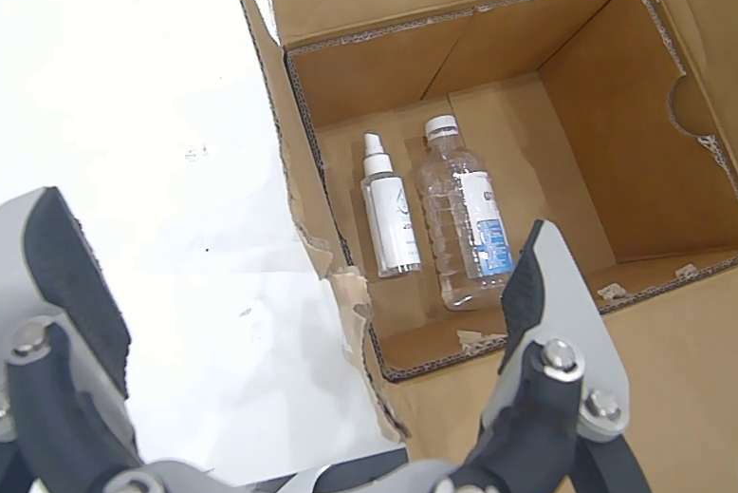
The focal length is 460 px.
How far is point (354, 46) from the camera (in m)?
0.338
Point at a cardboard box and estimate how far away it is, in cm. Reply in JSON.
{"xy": [665, 381], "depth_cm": 25.9}
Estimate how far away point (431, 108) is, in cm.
47.9
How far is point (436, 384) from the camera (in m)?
0.269
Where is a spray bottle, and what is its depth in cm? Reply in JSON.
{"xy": [389, 211], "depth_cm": 41.6}
